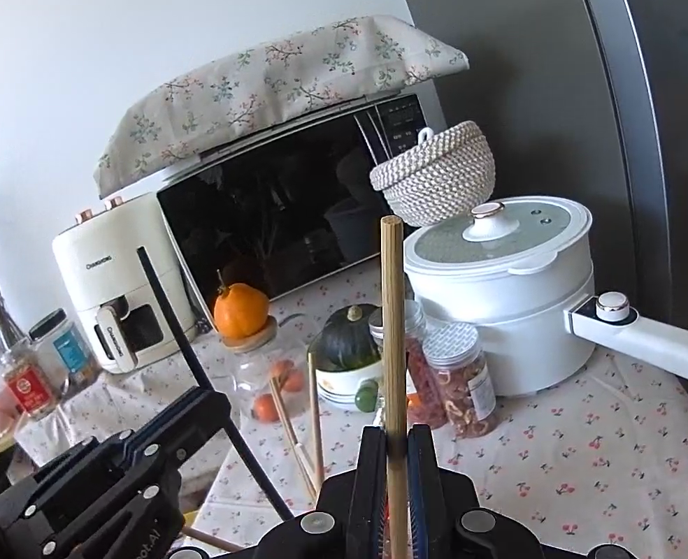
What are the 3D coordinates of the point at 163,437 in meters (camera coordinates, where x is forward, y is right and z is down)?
(0.164, -0.079, 0.064)

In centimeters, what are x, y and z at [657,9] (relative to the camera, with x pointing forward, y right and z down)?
(37.6, 39.2, -38.4)

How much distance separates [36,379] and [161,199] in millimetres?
454

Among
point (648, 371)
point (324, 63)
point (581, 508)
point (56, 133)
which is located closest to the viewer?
point (581, 508)

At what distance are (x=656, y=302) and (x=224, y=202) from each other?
683 mm

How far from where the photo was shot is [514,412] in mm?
444

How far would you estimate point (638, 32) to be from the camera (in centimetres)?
38.0

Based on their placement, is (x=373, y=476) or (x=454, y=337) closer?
(x=373, y=476)

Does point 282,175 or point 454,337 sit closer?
point 454,337

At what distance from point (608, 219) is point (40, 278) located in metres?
1.196

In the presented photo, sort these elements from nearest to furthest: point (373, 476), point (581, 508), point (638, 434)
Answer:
point (373, 476) < point (581, 508) < point (638, 434)

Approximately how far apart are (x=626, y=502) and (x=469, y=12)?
82.0 cm

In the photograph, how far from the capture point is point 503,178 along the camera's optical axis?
0.837 metres

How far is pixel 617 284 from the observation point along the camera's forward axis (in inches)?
24.07

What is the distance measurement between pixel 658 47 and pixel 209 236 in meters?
0.702

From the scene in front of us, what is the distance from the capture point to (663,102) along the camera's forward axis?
1.353ft

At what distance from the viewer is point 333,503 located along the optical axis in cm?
8.6

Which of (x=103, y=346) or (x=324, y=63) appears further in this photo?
(x=103, y=346)

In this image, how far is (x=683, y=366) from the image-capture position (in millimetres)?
281

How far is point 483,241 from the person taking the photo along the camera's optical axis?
461mm

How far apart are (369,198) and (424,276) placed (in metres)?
0.290

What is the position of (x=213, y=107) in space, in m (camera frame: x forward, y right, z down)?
(0.586, -0.198, -0.256)

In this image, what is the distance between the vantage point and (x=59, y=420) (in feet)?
2.255
